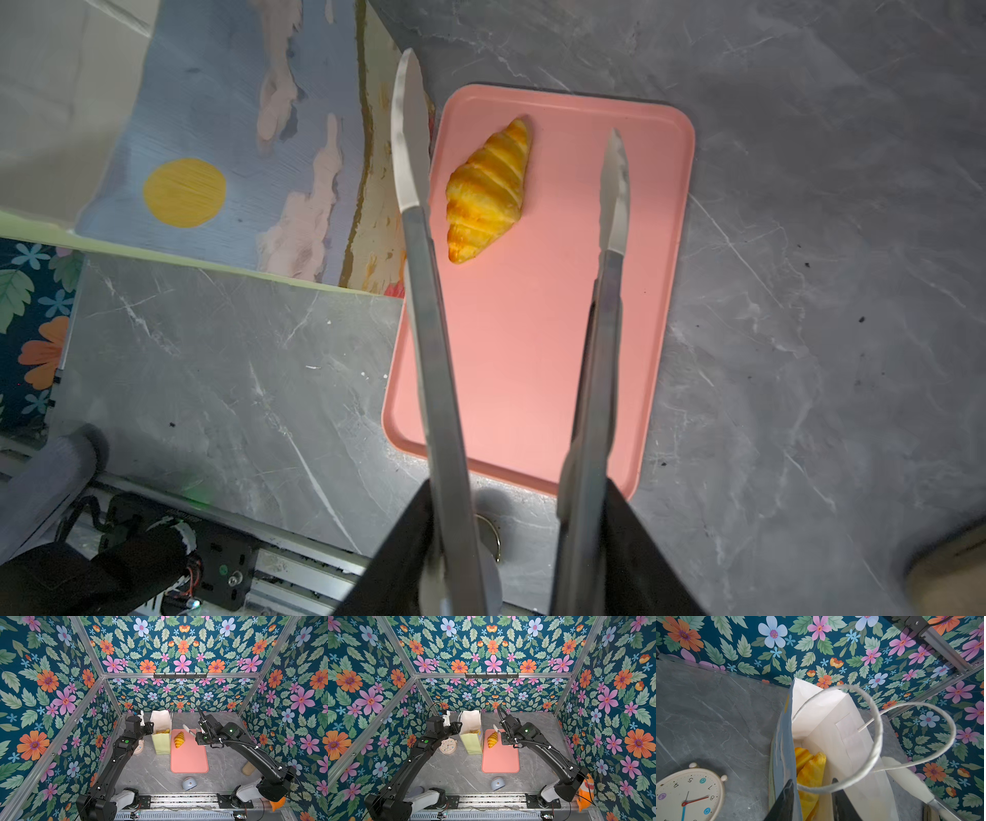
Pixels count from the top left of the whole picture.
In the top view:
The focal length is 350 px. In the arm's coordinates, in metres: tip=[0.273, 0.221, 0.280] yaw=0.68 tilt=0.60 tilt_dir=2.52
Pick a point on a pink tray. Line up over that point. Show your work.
Pink tray: at (533, 346)
Going straight down, the gripper lands at: (511, 495)
Gap right in the picture ≈ -0.025 m, ignoring height (the point only appears right of the landing spot because of the viewpoint)
Gap up in the picture ≈ 0.032 m
Picture right, in the arm's axes = (cos(yaw), sin(yaw)) = (cos(0.68), sin(0.68)) = (0.778, 0.629)
Picture up, in the arm's axes = (-sin(yaw), cos(yaw)) = (-0.629, 0.778)
Move = gap right × picture right + gap up × picture up = -0.025 × (0.778, 0.629) + 0.032 × (-0.629, 0.778) = (-0.040, 0.009) m
New position = tip + move = (0.273, 0.221) + (-0.040, 0.009) = (0.233, 0.230) m
Length of the move = √((-0.040)² + 0.009²) = 0.041 m
Lined up before moving (within 0.02 m)? 0.041 ≥ 0.02, so no
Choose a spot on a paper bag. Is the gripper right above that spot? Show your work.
Paper bag: at (224, 159)
Going straight down, the gripper lands at: (511, 495)
Gap right in the picture ≈ -0.148 m
Gap up in the picture ≈ 0.119 m
Picture right, in the arm's axes = (cos(yaw), sin(yaw)) = (cos(0.68), sin(0.68)) = (0.778, 0.629)
Picture up, in the arm's axes = (-sin(yaw), cos(yaw)) = (-0.629, 0.778)
Move = gap right × picture right + gap up × picture up = -0.148 × (0.778, 0.629) + 0.119 × (-0.629, 0.778) = (-0.190, -0.001) m
New position = tip + move = (0.273, 0.221) + (-0.190, -0.001) = (0.083, 0.220) m
Length of the move = √((-0.190)² + (-0.001)²) = 0.190 m
Lined up (within 0.02 m)? 0.190 ≥ 0.02, so no
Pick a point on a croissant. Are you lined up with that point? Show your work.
Croissant: at (488, 191)
Going straight down, the gripper lands at: (511, 495)
Gap right in the picture ≈ -0.062 m
Gap up in the picture ≈ 0.171 m
Picture right, in the arm's axes = (cos(yaw), sin(yaw)) = (cos(0.68), sin(0.68)) = (0.778, 0.629)
Picture up, in the arm's axes = (-sin(yaw), cos(yaw)) = (-0.629, 0.778)
Move = gap right × picture right + gap up × picture up = -0.062 × (0.778, 0.629) + 0.171 × (-0.629, 0.778) = (-0.156, 0.094) m
New position = tip + move = (0.273, 0.221) + (-0.156, 0.094) = (0.117, 0.315) m
Length of the move = √((-0.156)² + 0.094²) = 0.182 m
Lined up (within 0.02 m)? 0.182 ≥ 0.02, so no
